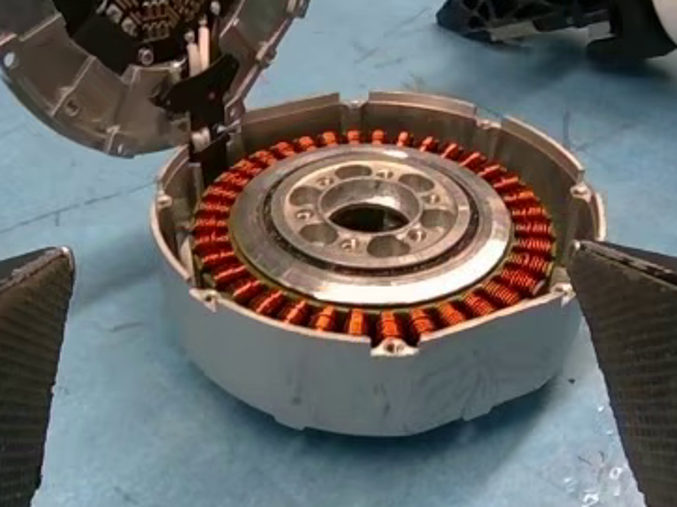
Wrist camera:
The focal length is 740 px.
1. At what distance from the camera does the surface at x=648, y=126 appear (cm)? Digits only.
26.4
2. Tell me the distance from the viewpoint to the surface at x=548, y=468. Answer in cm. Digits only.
14.9
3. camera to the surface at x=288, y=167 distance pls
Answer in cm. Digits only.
17.8
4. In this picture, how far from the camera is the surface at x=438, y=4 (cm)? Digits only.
36.3
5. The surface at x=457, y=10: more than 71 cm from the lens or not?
no
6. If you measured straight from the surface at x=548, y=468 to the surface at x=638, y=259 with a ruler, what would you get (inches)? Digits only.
2.8
